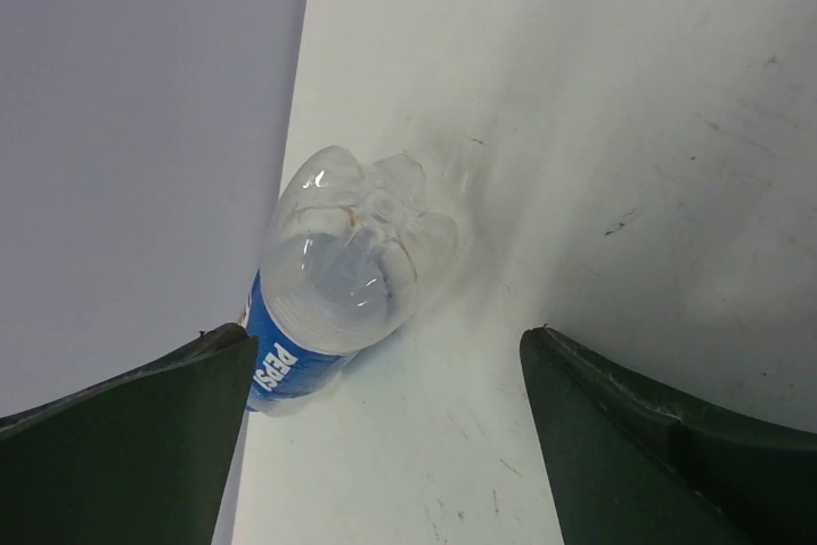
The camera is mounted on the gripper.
Does the blue label at (293, 369) have to be shifted right or left in the frame to come in line with the gripper?
Answer:
right
Determine whether a 10 mm forward translation of the gripper moves the fingertips beyond the point level with the bottle at (360, 245).
Answer:
nope
If the gripper were moved 57 mm forward, would its fingertips stop short of the blue label at (293, 369)?
Answer:
nope
